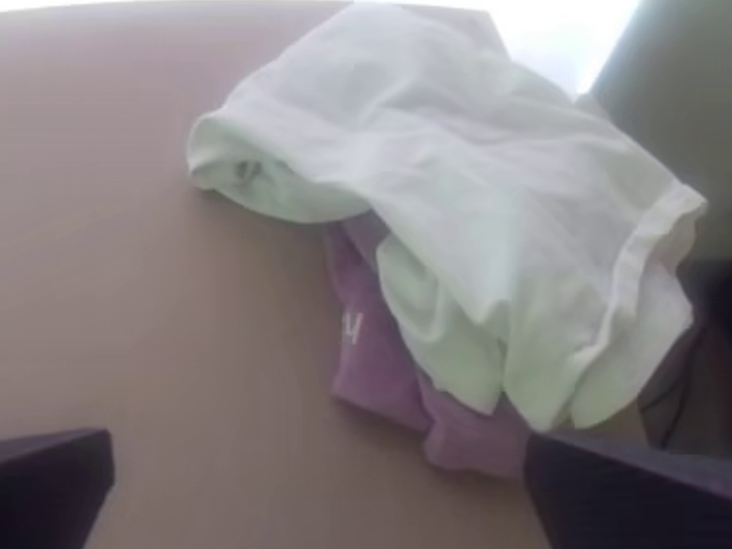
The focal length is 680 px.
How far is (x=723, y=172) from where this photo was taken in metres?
1.159

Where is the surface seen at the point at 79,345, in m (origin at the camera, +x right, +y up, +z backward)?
(-0.155, -0.039, -0.344)

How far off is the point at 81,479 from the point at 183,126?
1.242ft

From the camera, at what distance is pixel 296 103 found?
396 mm

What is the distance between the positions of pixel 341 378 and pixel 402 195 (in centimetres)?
10.1

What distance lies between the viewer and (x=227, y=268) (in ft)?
1.266

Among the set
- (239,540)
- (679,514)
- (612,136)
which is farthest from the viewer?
(612,136)

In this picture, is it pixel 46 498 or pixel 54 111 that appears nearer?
pixel 46 498

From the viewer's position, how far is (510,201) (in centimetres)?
32.5

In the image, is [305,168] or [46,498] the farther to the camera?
[305,168]

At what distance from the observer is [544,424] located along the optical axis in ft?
1.033

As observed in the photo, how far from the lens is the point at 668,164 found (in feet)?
3.691

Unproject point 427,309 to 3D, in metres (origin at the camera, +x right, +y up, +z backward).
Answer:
(0.030, -0.017, -0.321)

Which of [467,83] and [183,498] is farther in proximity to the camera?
[467,83]

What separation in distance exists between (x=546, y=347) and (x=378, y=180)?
0.113 meters

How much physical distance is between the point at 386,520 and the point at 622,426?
154mm

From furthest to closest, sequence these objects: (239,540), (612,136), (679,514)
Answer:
(612,136) → (239,540) → (679,514)

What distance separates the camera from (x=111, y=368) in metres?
0.341

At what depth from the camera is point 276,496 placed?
1.062ft

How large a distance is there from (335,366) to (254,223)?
104 mm

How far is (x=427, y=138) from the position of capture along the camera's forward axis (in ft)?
1.172

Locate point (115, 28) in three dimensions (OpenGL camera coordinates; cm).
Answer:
(-19.4, 19.3, -47.8)

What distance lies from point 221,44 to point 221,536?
35.4cm
